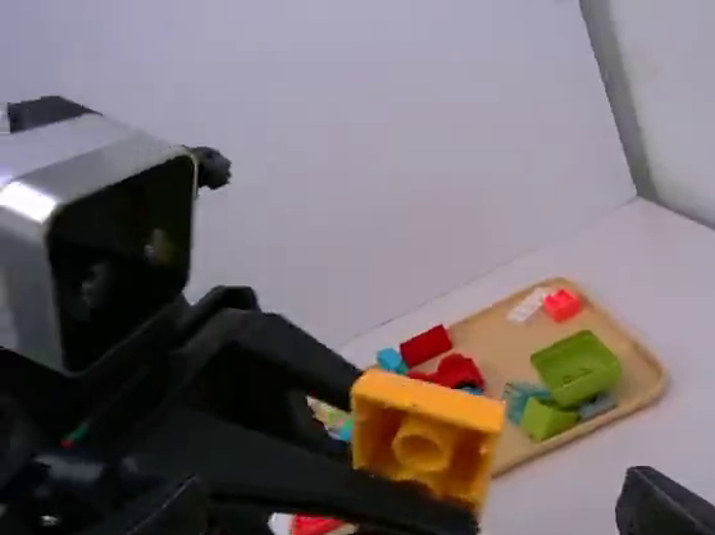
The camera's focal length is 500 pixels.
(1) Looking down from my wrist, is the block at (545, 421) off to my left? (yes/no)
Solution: no
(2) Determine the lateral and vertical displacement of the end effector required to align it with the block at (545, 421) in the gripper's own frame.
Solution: right: 11.2 centimetres, down: 19.8 centimetres
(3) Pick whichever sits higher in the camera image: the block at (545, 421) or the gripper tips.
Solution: the block at (545, 421)
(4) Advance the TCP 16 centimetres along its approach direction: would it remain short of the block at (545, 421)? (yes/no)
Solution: yes
